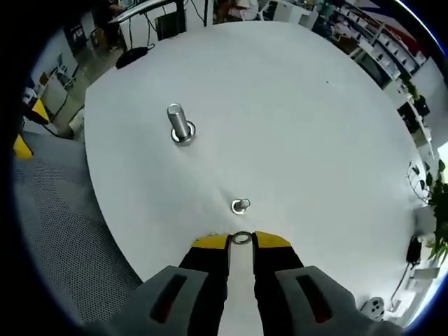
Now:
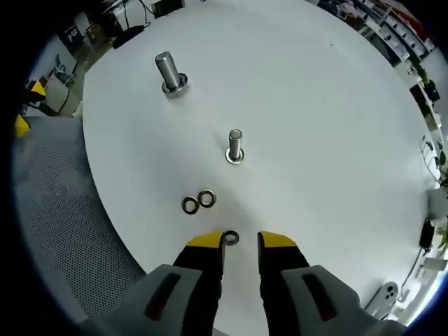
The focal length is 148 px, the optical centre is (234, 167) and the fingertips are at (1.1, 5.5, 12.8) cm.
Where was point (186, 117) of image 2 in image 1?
[195, 168]
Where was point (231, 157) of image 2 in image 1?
[236, 209]
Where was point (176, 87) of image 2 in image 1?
[185, 137]
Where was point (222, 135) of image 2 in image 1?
[228, 188]
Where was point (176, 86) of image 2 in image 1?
[185, 136]
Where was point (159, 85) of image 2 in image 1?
[168, 131]
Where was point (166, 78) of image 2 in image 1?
[177, 129]
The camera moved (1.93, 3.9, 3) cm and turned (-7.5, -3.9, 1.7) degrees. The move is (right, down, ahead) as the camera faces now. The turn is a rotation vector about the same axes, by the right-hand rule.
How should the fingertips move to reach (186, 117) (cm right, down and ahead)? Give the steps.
Same point in image 1: (195, 168)
Lens distortion: too large to triangulate
Depth by eye ≈ 17.2 cm
Right of the camera ≈ -6.0 cm
Down from the camera ≈ -6.3 cm
From the fingertips = (right, down, depth) − fingertips = (-6.0, -6.3, 17.2) − (1.1, 5.5, 12.8) = (-7.1, -11.8, 4.4) cm
Between the fingers? no
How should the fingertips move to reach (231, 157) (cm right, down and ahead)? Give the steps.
Same point in image 1: (236, 209)
Lens distortion: small
With the camera's turn undone = (236, 209) rotated by (7.5, 3.9, -1.7) degrees = (247, 189)
Parallax in y = 189 − 157 = 32 px
Pixels from centre = 189 − 167 = 22 px
Depth = (focal length × move down − pixels from centre × move ahead) / parallax = (148 × 3.9 − 22 × 3) / 32 = (577.2 − 66) / 32 = 511.2 / 32 = 16.0 cm
Right of the camera = (x − centre x) × depth / focal length = (231 − 234) × 16.0 / 148 = -0.3 cm
Down from the camera = (y − centre y) × depth / focal length = (157 − 167) × 16.0 / 148 = -1.1 cm
From the fingertips = (right, down, depth) − fingertips = (-0.3, -1.1, 16.0) − (1.1, 5.5, 12.8) = (-1.4, -6.6, 3.2) cm
Between the fingers? no
